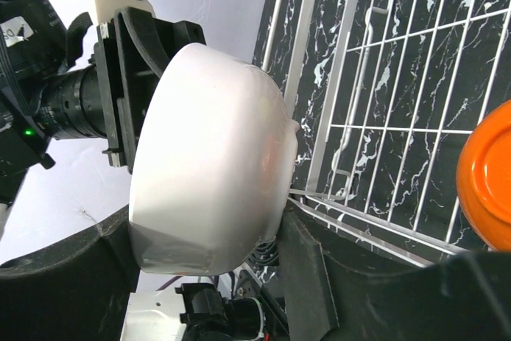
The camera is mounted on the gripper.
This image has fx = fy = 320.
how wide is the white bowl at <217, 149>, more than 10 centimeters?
no

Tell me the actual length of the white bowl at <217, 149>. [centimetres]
about 8.2 centimeters

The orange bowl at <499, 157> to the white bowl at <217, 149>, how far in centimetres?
about 15.2 centimeters

